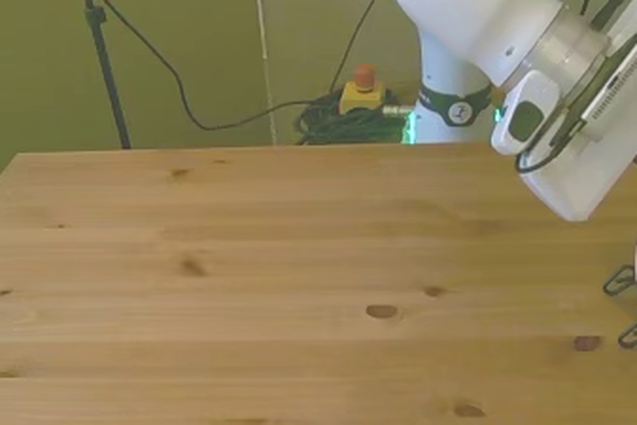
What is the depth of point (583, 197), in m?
0.62
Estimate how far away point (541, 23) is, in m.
0.60
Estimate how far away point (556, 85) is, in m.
0.60
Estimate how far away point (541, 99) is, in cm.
60.4
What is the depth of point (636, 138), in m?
0.62
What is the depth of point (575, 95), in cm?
61.1
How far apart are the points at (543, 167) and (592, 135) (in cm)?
4.8
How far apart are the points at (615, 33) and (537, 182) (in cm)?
13.8
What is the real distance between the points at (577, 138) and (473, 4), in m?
0.14
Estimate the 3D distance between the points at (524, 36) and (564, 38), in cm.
3.1
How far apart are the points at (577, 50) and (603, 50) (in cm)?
3.8
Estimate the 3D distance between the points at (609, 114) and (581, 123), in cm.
2.4
